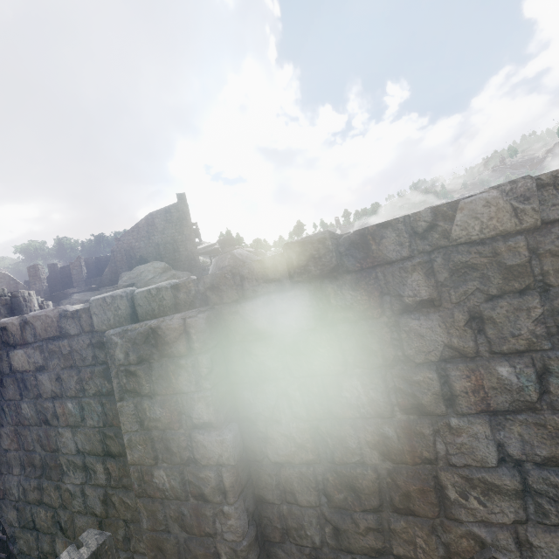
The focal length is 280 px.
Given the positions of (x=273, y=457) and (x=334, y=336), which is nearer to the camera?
(x=334, y=336)

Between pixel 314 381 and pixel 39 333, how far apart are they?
3978 mm

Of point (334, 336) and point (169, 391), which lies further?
point (169, 391)

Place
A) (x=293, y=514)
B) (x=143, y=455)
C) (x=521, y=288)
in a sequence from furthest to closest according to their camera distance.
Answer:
1. (x=143, y=455)
2. (x=293, y=514)
3. (x=521, y=288)

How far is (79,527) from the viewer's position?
13.0 feet

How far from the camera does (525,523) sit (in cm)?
204

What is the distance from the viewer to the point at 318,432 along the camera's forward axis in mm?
2578

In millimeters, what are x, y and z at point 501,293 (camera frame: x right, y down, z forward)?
(1567, 95, 1971)

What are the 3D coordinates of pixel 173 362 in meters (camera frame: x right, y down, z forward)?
(-1.03, 0.81, 2.71)

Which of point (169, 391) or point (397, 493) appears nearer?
point (397, 493)

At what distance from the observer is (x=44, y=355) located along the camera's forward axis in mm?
3955

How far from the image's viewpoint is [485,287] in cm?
200

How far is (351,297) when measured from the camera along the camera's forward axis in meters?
2.34

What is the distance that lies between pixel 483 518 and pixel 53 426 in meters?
5.23

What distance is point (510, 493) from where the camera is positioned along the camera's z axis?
6.79 ft

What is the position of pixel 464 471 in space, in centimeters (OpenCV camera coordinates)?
(143, 149, 217)

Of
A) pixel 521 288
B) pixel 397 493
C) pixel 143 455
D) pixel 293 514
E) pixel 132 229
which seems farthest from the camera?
pixel 132 229

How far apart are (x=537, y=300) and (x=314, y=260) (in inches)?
61.7

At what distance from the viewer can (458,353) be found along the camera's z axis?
6.87 feet

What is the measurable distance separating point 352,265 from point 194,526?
2980 millimetres

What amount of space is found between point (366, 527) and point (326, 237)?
2592mm

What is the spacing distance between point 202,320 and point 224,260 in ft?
2.11

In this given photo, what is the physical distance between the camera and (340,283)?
2.37m
